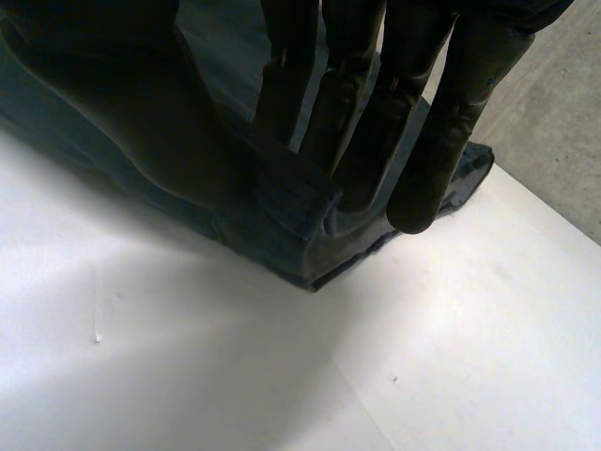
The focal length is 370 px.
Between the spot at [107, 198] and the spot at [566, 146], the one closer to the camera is the spot at [107, 198].
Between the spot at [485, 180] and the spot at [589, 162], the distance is 160 millimeters.
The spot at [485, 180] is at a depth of 493 millimeters.
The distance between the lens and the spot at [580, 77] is 510 millimeters.
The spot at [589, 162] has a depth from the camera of 513 millimeters.
